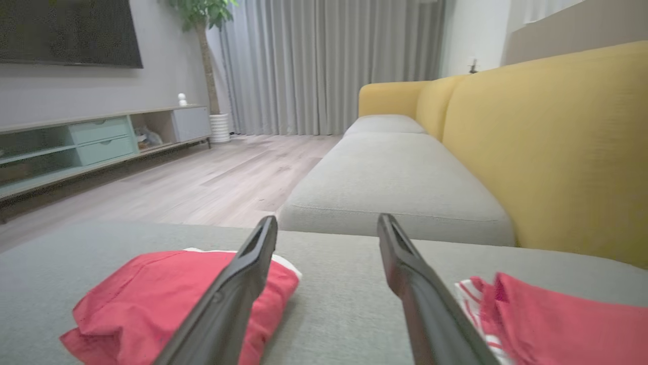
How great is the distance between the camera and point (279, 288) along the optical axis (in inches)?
9.11

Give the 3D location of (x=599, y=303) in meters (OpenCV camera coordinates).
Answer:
(0.256, 0.094, 0.218)

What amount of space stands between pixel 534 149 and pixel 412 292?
0.650 meters

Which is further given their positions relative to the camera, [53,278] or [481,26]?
[481,26]

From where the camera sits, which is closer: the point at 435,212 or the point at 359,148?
the point at 435,212

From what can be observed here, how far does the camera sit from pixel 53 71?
1.703 meters

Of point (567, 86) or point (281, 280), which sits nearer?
point (281, 280)

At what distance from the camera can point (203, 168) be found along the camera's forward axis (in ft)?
7.165

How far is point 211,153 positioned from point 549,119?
2826 mm

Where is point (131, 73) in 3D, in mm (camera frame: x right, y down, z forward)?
(-1806, -1213, 2274)

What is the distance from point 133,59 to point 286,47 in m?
1.879

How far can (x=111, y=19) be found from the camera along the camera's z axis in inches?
77.54

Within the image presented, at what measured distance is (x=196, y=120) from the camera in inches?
105.47

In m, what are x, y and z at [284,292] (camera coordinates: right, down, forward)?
(-0.037, 0.084, 0.234)

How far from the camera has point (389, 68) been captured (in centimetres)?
321.5

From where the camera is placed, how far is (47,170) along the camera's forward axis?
1.606 m

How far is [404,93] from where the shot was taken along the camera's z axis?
2518 millimetres

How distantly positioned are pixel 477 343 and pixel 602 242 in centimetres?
58.5

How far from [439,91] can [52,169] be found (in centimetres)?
262.6

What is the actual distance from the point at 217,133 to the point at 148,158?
0.875 meters

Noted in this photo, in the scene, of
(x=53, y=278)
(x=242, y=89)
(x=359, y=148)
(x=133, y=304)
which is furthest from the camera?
(x=242, y=89)

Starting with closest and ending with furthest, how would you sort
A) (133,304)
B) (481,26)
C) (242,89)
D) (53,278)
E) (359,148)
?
1. (133,304)
2. (53,278)
3. (359,148)
4. (481,26)
5. (242,89)

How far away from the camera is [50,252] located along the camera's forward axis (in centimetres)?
38.3
